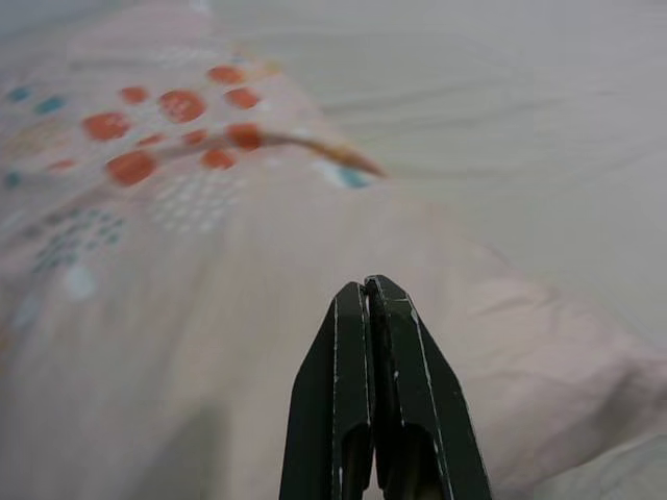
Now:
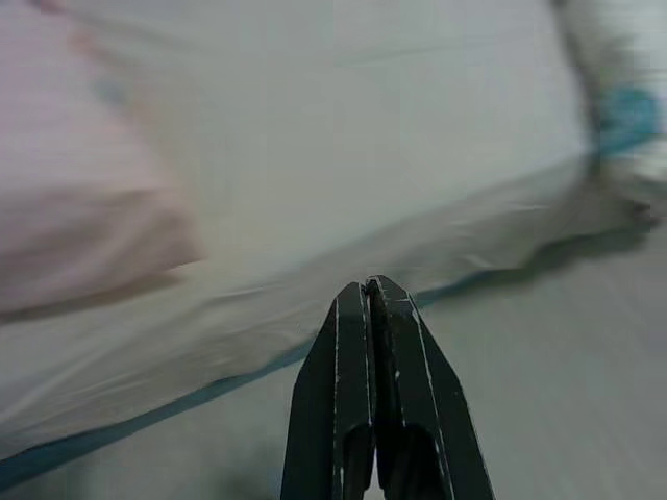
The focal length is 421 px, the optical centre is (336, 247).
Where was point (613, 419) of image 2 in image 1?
out of view
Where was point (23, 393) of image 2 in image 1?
out of view
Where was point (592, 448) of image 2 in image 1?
out of view
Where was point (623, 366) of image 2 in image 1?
out of view
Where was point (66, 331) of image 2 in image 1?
out of view
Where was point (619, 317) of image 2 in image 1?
out of view
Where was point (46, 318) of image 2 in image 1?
out of view
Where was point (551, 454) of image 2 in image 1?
out of view
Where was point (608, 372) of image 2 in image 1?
out of view
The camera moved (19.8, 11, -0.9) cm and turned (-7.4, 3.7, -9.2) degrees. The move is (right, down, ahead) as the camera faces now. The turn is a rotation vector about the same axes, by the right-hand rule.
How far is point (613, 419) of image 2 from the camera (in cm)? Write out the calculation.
Match in image 1: out of view, so can't triangulate
Estimated depth ≈ 81.1 cm
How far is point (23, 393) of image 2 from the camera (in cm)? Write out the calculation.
Match in image 1: out of view, so can't triangulate
Estimated depth ≈ 30.8 cm
